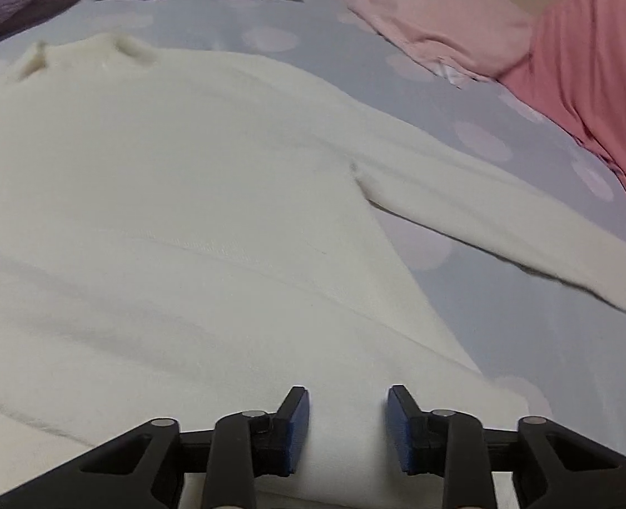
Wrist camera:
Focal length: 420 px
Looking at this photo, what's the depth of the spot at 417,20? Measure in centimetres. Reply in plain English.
The spot at 417,20 sits 51.2 centimetres from the camera.
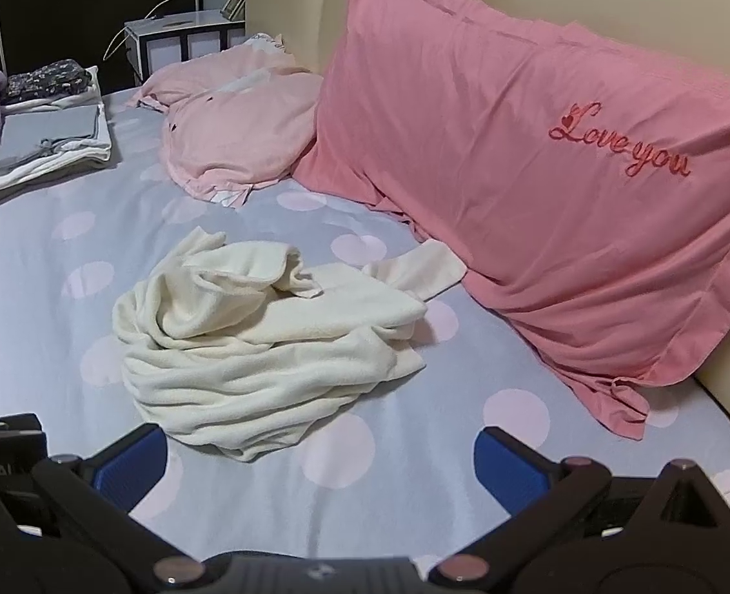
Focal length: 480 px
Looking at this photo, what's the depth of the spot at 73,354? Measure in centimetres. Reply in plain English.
The spot at 73,354 sits 43.0 centimetres from the camera.
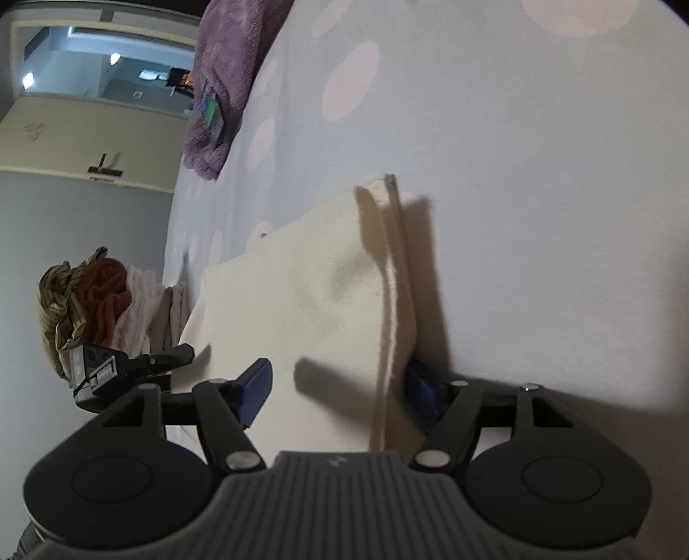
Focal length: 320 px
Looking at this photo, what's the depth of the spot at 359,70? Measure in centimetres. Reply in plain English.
The spot at 359,70 sits 19.7 centimetres from the camera.
